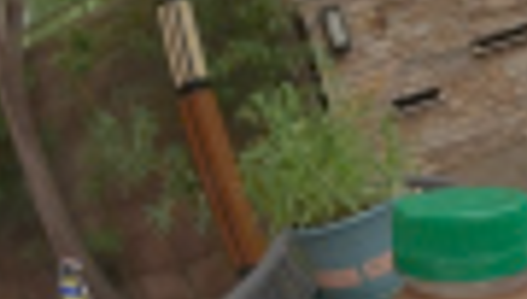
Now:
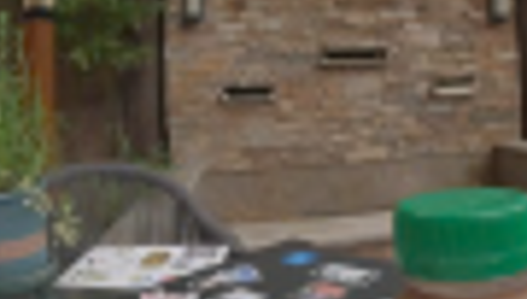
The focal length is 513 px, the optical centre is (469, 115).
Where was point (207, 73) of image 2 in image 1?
[372, 93]
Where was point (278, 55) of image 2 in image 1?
[434, 57]
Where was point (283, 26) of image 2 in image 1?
[430, 29]
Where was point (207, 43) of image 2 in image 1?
[363, 67]
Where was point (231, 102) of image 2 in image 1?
[402, 114]
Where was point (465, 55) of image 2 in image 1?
out of view
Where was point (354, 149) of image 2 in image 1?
out of view
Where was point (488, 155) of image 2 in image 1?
out of view
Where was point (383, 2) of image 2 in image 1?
out of view
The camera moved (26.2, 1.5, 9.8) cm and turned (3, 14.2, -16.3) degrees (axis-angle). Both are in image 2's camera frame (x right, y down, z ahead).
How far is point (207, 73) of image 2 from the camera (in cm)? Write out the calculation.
Same point in image 1: (372, 93)
Lens distortion: too large to triangulate
Depth by eye: about 276.0 cm
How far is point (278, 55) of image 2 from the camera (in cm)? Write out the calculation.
Same point in image 1: (434, 57)
Lens distortion: too large to triangulate
Depth by eye: about 298.9 cm
